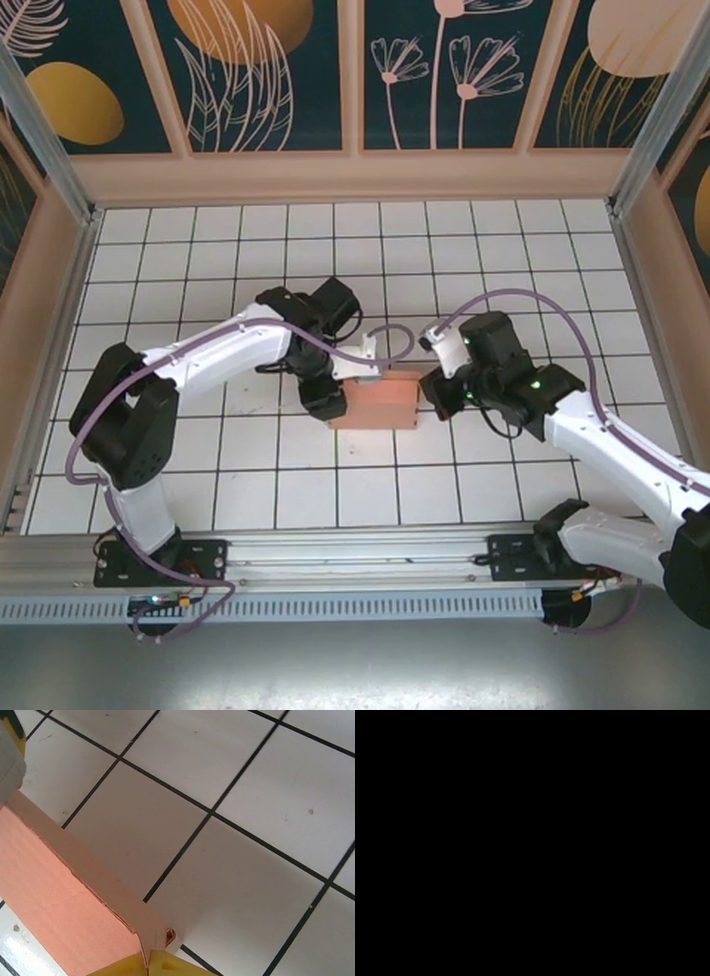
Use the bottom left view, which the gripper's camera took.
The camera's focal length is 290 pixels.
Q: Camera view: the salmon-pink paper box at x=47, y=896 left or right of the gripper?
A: Left, judging by the image.
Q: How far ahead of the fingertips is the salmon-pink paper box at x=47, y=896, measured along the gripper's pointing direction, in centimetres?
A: 3.2 cm.
